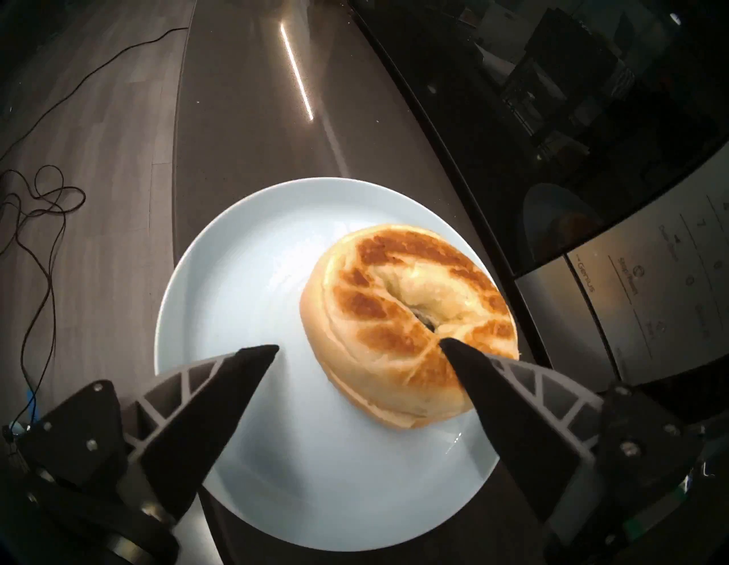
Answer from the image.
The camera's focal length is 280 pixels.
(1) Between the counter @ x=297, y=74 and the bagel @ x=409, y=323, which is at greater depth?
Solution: counter
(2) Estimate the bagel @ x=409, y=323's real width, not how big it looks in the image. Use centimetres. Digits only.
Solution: 7.4
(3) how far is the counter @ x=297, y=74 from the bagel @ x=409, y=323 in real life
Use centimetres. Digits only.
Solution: 24.4
